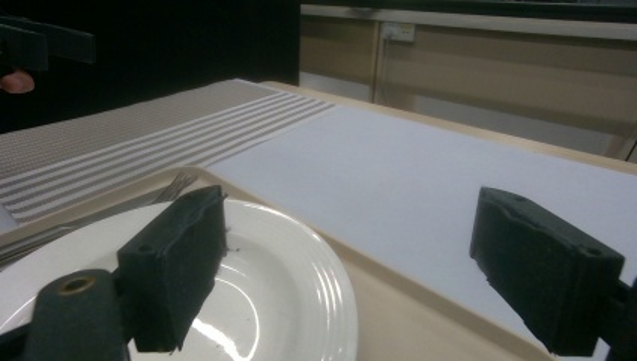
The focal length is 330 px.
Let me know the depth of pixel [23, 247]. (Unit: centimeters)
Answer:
26.2 cm
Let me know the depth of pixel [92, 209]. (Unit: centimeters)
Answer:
30.1 cm
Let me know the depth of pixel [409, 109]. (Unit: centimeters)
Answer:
144.2 cm
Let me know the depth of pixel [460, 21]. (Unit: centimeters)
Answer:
115.5 cm
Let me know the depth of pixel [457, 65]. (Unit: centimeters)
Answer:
126.2 cm
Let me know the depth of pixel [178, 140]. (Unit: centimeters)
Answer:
44.6 cm
